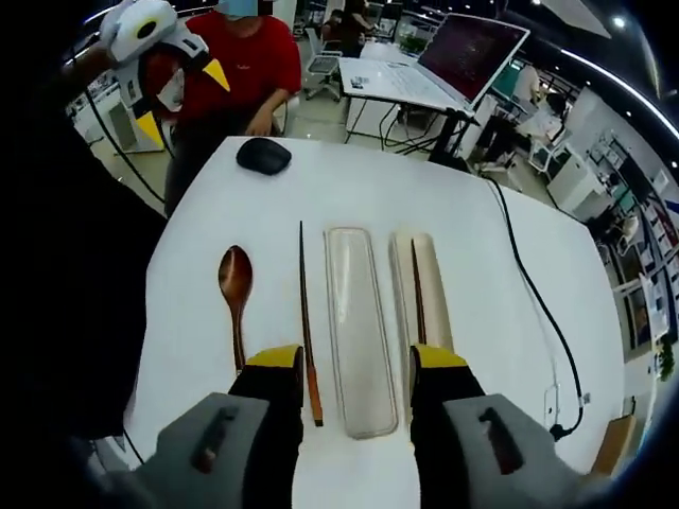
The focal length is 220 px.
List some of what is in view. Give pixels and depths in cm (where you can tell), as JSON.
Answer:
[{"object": "wooden spoon", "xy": [234, 288], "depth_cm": 20.5}, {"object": "clear case lid", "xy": [359, 323]}, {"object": "white bench", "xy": [446, 191], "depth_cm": 37.0}, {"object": "case tray", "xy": [430, 281], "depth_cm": 25.0}]

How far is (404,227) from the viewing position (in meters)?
0.304

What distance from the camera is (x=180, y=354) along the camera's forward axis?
16.3cm

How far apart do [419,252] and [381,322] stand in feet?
0.333

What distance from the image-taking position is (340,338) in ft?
0.685

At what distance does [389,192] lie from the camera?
33.9 cm

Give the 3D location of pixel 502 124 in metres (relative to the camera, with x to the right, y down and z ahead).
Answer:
(1.412, -1.158, 1.510)

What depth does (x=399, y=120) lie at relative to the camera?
6.495 feet

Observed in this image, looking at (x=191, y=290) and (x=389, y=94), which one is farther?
(x=389, y=94)

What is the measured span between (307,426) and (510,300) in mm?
312

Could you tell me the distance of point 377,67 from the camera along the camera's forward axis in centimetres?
43.7

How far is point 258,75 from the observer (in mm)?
539

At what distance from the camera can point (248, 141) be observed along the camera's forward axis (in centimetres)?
31.1

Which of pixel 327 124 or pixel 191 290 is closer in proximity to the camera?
pixel 191 290

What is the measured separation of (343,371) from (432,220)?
244mm

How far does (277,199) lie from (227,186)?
9.0 centimetres

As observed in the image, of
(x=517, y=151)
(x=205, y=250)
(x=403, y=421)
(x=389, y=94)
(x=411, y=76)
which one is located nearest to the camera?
(x=403, y=421)

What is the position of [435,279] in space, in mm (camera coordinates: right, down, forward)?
(97, 36, 246)
